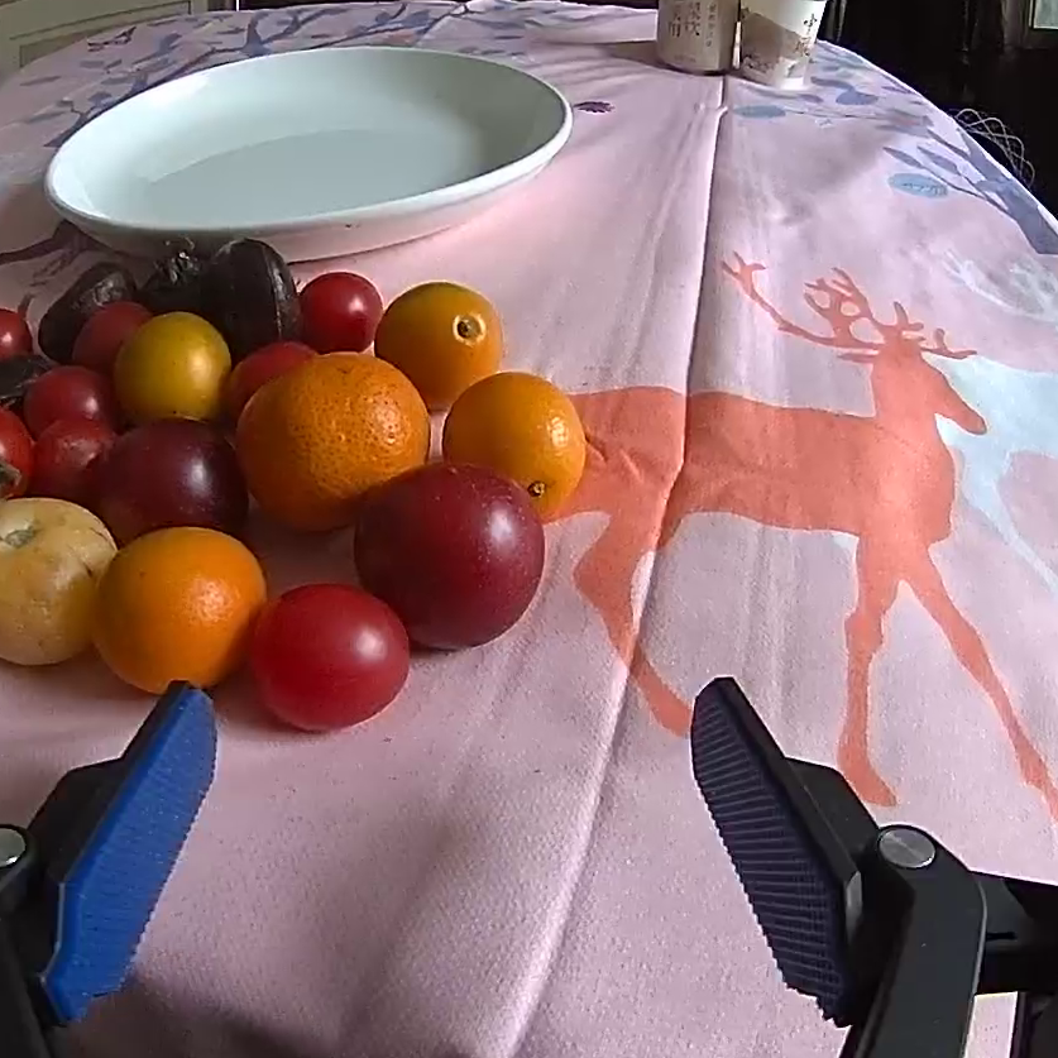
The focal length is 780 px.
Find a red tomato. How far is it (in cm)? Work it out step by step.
Location: (326, 652)
Opposite edges: (247, 657), (410, 657)
Apparent span = 410 - 247 = 163 px
Physical span ~ 3.2 cm
Distance = focal length * physical span / apparent span = 780 * 3.2 / 163 = 15.3 cm
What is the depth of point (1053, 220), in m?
0.341
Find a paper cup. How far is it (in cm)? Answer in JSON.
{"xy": [781, 25], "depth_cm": 48.0}
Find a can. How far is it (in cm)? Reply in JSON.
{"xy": [693, 13], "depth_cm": 50.4}
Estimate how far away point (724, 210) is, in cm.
33.5
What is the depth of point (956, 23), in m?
0.946
